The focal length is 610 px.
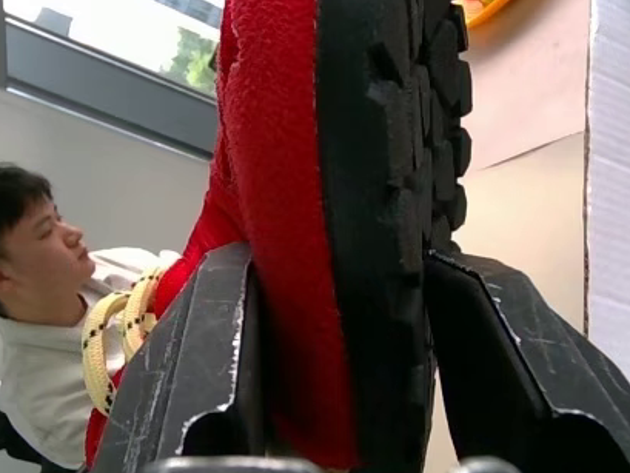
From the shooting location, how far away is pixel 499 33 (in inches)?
18.60

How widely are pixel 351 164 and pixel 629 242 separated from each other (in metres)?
0.17

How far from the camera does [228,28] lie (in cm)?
8.6

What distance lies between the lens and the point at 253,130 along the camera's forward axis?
0.259 ft

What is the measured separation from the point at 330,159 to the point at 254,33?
1.9 cm

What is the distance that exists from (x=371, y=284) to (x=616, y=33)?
0.682ft

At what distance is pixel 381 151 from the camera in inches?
2.94

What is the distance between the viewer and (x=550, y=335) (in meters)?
0.07

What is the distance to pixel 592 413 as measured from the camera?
6.1 centimetres

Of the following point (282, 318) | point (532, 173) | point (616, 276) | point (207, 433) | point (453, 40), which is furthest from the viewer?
point (532, 173)

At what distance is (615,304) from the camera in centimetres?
20.3

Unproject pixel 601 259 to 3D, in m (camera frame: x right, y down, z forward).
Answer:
(0.096, 0.008, 0.204)

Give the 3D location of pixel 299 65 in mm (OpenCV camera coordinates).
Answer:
(-2, -21, 76)

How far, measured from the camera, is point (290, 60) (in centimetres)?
7.6

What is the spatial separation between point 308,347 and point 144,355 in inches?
0.90

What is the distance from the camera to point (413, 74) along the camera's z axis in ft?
0.27

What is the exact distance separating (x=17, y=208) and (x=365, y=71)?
0.90 meters

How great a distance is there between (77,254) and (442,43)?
883 millimetres

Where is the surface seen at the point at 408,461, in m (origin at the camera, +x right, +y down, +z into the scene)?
(0.013, 0.032, 0.086)

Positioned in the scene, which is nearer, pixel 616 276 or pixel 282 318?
pixel 282 318

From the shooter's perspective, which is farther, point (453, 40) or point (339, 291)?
point (453, 40)

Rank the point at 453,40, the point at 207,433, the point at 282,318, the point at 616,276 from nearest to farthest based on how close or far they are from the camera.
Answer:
the point at 207,433 → the point at 282,318 → the point at 453,40 → the point at 616,276

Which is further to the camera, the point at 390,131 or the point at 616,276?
the point at 616,276
